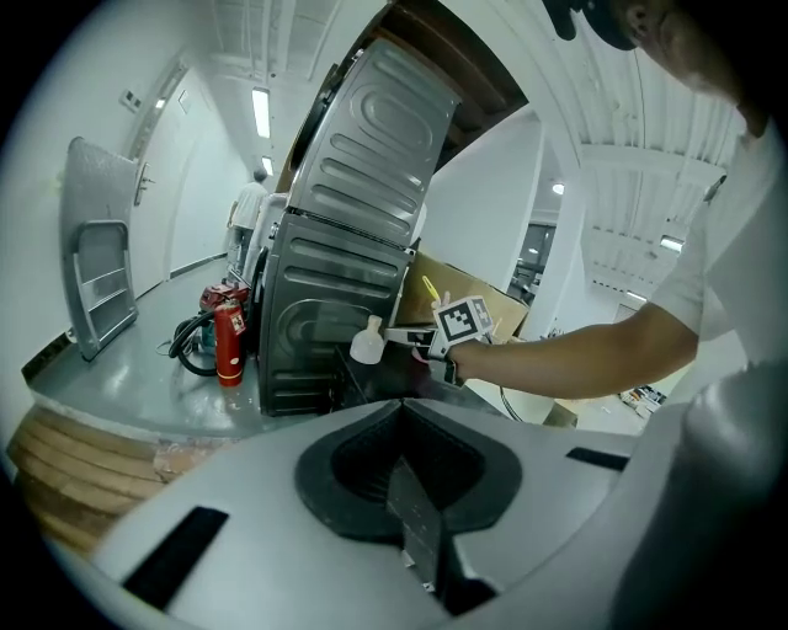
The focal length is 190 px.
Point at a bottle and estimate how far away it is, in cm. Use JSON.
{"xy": [367, 343], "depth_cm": 42.5}
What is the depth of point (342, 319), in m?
0.717
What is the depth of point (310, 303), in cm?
62.3
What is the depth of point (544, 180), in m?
3.491
